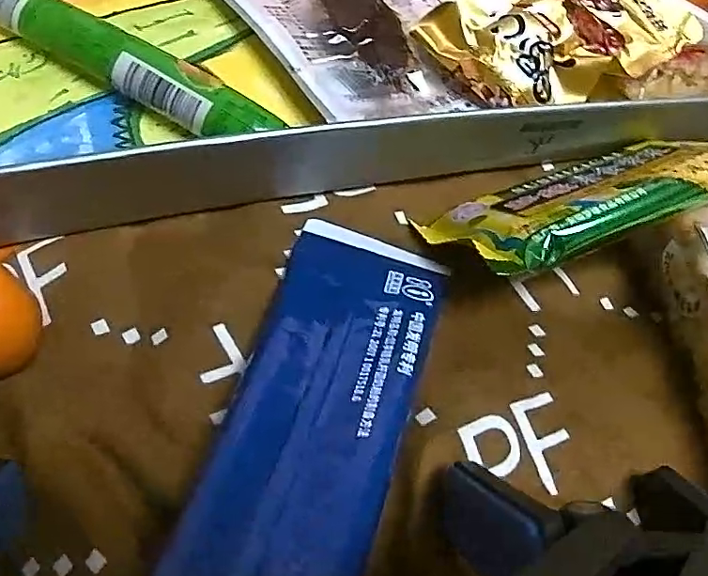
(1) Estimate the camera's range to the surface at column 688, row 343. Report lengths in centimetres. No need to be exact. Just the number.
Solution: 18
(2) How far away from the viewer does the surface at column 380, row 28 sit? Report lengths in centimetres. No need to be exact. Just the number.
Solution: 23
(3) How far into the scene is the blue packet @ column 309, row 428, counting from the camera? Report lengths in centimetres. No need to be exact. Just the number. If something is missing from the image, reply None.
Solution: 15
